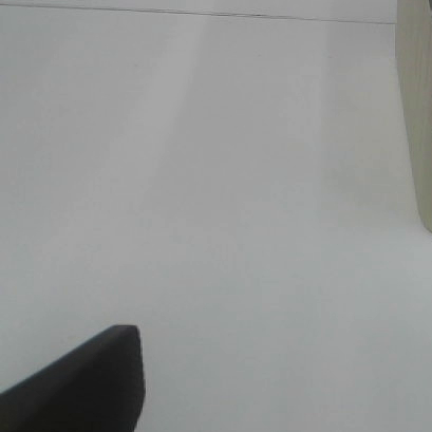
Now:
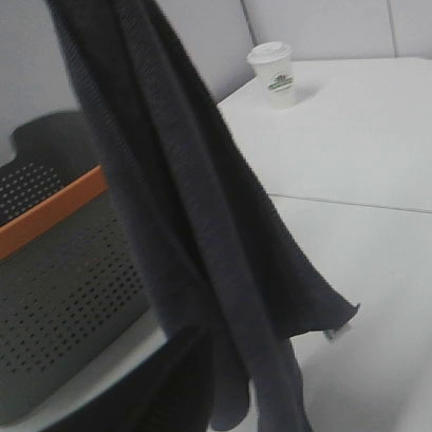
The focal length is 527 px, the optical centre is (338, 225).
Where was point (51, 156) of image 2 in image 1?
out of view
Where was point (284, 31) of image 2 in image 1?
out of view
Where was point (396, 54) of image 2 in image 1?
out of view
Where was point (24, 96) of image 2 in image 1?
out of view
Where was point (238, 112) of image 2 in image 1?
out of view
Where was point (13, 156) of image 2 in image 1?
out of view
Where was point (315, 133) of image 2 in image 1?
out of view
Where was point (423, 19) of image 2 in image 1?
out of view
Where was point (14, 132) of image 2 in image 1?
out of view
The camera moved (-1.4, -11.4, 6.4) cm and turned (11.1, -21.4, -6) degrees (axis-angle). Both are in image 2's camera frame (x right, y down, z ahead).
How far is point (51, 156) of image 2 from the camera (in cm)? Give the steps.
Match in image 1: out of view, so can't triangulate
Estimated depth ≈ 57.8 cm
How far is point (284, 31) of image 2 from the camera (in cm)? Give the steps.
Match in image 1: out of view, so can't triangulate
Estimated depth ≈ 91.8 cm
